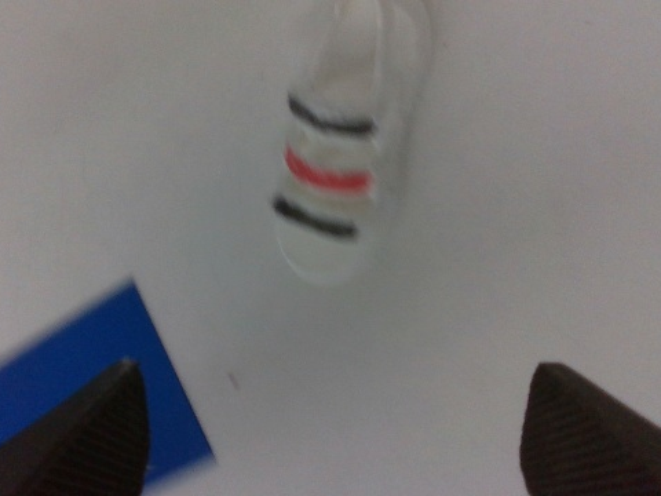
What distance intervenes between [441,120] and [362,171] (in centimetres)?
4.2

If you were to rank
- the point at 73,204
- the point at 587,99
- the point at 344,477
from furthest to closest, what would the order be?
the point at 73,204 → the point at 344,477 → the point at 587,99

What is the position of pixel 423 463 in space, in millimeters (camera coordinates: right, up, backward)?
(42, -99, -290)

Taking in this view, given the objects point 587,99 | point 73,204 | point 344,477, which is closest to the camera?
point 587,99

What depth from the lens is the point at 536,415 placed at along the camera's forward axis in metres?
0.115

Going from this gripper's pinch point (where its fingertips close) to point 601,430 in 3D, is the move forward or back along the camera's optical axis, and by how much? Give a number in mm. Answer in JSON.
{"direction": "back", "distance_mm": 24}

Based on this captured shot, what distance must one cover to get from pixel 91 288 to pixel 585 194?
253 millimetres

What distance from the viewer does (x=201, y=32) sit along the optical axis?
321 mm

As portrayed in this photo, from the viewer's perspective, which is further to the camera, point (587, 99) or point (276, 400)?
point (276, 400)

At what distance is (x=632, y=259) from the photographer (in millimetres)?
266

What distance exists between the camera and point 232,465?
0.316 m

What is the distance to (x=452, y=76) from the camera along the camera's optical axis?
11.24 inches

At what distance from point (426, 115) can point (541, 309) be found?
0.328 ft

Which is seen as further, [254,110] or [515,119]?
[254,110]

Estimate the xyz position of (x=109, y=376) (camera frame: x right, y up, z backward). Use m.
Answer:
(-0.038, -0.022, -0.106)

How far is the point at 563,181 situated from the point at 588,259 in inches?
1.37

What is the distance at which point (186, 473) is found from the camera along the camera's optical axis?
1.061ft

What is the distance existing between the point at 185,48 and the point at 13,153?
12.3 centimetres

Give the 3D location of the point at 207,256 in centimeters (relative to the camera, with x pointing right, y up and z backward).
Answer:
(-6.4, -0.5, -32.0)

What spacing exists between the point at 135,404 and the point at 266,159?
0.695ft

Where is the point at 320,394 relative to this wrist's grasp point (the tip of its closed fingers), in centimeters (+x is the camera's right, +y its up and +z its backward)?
(-0.5, -3.9, -18.5)

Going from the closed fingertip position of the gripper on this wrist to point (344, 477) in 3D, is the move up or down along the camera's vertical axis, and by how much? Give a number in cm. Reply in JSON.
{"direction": "down", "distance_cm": 7.7}

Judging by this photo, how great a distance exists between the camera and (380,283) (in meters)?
0.295

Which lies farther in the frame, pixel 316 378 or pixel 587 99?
pixel 316 378

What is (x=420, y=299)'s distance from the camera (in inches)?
11.41

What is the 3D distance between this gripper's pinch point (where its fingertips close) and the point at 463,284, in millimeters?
177

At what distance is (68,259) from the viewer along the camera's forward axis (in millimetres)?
343
